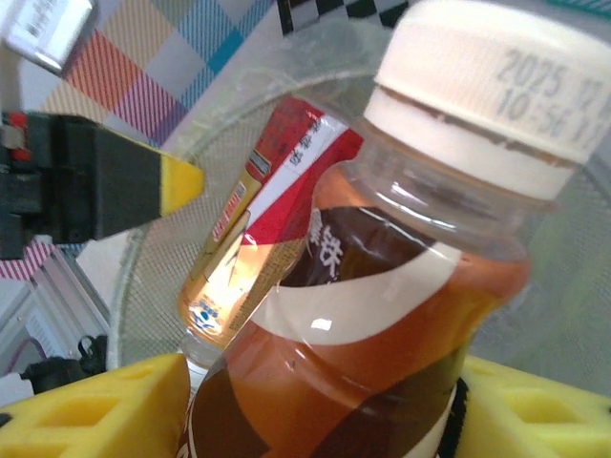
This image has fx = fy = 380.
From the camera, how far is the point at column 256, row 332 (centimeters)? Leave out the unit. 7.4
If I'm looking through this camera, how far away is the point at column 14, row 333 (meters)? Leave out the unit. 0.672
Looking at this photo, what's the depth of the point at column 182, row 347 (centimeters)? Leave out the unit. 23.3
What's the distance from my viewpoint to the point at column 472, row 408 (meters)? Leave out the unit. 0.070
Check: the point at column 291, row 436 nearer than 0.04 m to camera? No
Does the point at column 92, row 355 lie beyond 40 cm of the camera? Yes
